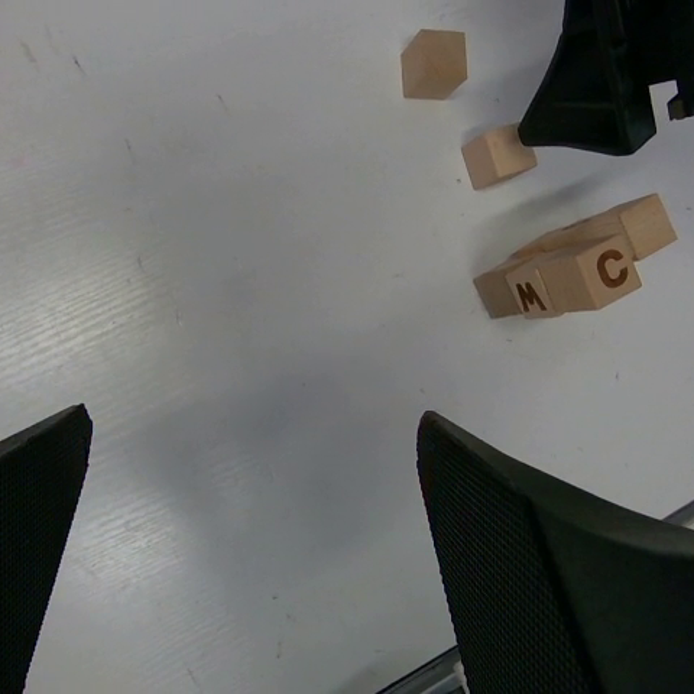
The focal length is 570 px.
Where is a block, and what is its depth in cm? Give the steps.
Position in the image: (434, 58)
Edges: (402, 65), (466, 65)
Size in the image = 466 - 402 = 64 px
Real size ≈ 3.9 cm
Depth = focal length · real size / size in the image = 570 · 3.9 / 64 = 34.7 cm
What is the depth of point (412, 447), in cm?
36.8
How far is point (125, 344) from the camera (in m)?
0.335
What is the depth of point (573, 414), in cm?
39.0
